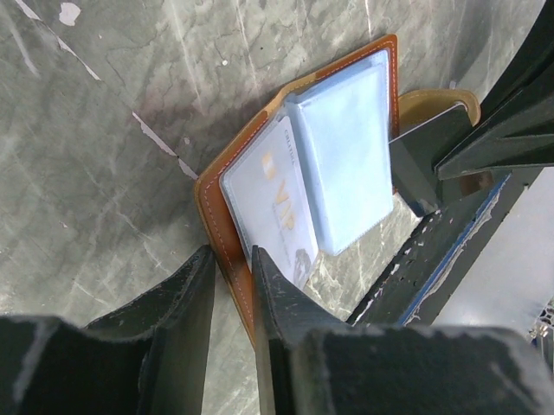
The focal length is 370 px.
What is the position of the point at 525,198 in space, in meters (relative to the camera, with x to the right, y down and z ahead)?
(0.269, -0.010, 0.426)

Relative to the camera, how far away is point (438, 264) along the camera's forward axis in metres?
0.349

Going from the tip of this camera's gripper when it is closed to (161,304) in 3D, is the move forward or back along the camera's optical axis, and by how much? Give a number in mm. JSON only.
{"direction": "back", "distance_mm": 64}

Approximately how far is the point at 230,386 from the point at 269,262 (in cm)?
14.5

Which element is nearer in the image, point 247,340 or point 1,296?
point 1,296

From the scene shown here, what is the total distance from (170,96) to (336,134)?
0.275 feet

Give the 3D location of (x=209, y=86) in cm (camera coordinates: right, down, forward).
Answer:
(-2.9, -5.1, 15.5)

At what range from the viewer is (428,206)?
0.255 metres

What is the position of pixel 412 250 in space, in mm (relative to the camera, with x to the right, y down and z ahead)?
(110, 35, 312)

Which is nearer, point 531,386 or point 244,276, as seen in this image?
point 531,386

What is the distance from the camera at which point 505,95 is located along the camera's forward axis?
0.209 metres

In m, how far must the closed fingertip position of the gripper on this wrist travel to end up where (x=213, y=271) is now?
0.012

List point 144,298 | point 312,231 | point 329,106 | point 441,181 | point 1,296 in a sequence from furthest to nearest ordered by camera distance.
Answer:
point 441,181
point 312,231
point 329,106
point 1,296
point 144,298

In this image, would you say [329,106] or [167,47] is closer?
[167,47]

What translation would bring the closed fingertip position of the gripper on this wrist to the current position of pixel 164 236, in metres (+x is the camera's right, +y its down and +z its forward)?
(-0.033, -0.005, 0.017)

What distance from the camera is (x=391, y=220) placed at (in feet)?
0.915

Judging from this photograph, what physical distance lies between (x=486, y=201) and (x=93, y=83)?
0.353 metres

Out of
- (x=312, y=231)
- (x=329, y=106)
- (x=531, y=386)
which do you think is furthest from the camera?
(x=312, y=231)

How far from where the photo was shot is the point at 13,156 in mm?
119

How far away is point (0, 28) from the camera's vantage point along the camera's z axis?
0.349ft

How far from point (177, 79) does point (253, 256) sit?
2.98 inches

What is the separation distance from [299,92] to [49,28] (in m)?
0.104

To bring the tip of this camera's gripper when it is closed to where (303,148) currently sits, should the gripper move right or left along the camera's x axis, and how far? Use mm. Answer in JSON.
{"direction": "right", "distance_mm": 30}

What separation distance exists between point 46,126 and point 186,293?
0.266 ft

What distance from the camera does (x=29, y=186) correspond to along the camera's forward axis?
0.125 m

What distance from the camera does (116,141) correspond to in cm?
13.9

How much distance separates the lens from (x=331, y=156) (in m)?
0.191
